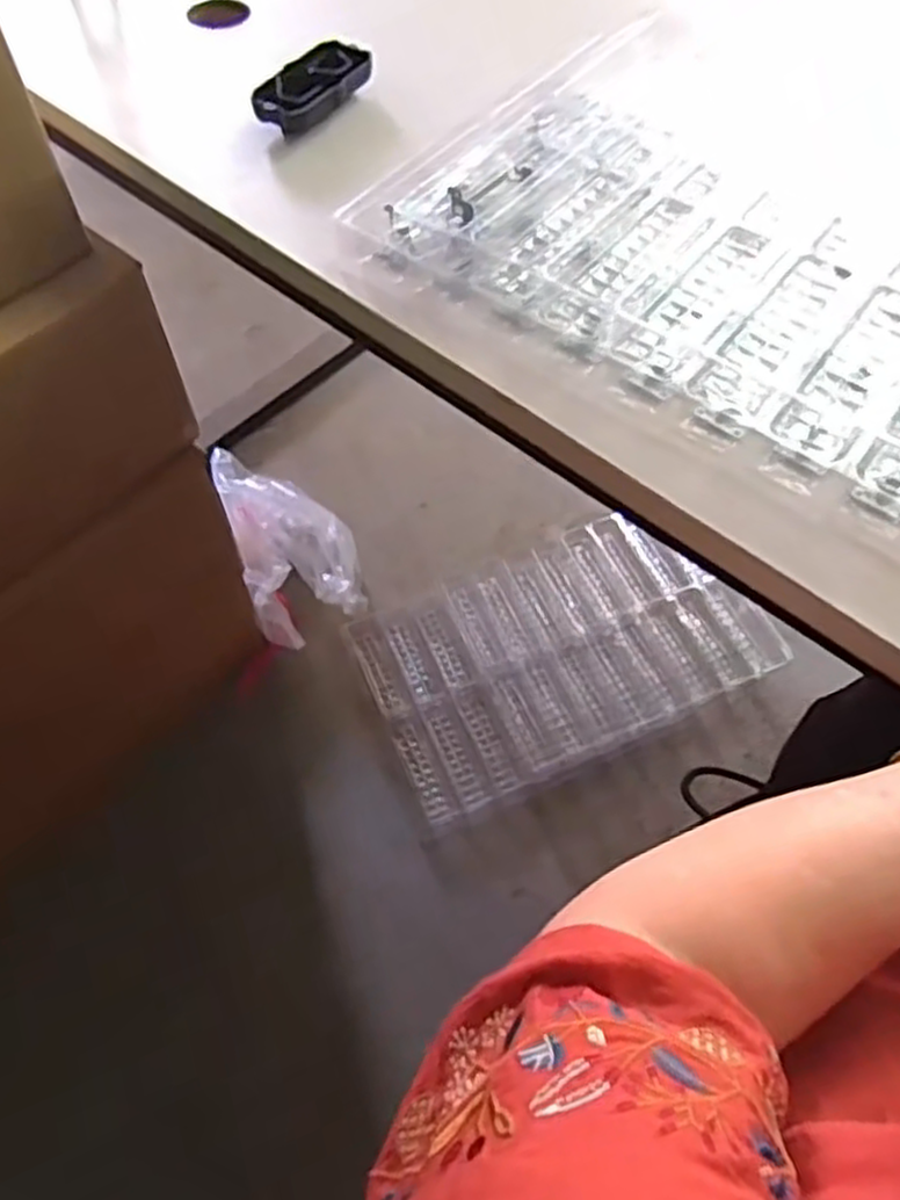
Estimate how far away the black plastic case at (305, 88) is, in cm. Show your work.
Endpoints: (265, 124), (361, 48)
Actual span: about 9.9 cm
Span in pixels = sqrt((361 - 265)^2 + (124 - 48)^2) = 122 px
Focal length: about 830 px
Distance from the camera = focal length * actual span / span in pixels = 830 * 9.9 / 122 = 67.4 cm
